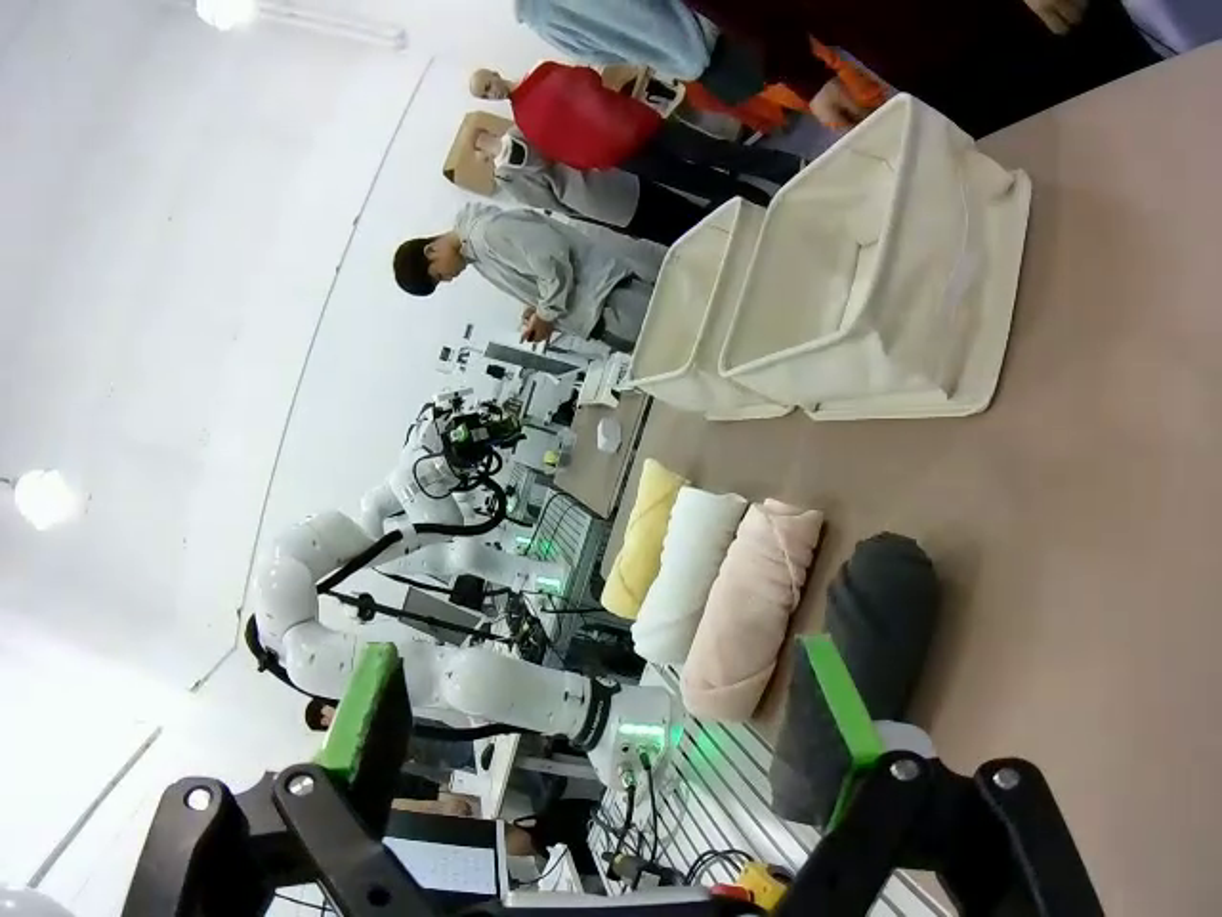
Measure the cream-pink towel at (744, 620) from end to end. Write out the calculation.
Real size ~ 21.2 cm
Edges: (709, 715), (789, 504)
Size in pixels = sqrt((789 - 709)**2 + (715 - 504)**2) = 226 px
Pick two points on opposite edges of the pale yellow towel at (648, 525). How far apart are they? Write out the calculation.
Real size ~ 22.0 cm
Edges: (619, 616), (667, 469)
Size in pixels = sqrt((667 - 619)**2 + (616 - 469)**2) = 155 px
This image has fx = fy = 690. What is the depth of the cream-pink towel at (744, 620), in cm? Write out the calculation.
Depth = focal length * real size / size in pixels = 690 * 21.2 / 226 = 64.7 cm
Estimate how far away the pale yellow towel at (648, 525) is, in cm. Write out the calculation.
Depth = focal length * real size / size in pixels = 690 * 22.0 / 155 = 97.9 cm
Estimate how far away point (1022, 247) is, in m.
0.46
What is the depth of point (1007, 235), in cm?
47.0
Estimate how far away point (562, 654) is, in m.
2.13
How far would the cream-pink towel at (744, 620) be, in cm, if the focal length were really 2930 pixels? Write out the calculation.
Depth = focal length * real size / size in pixels = 2930 * 21.2 / 226 = 274.8 cm
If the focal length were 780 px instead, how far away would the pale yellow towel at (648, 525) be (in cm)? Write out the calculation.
Depth = focal length * real size / size in pixels = 780 * 22.0 / 155 = 110.7 cm
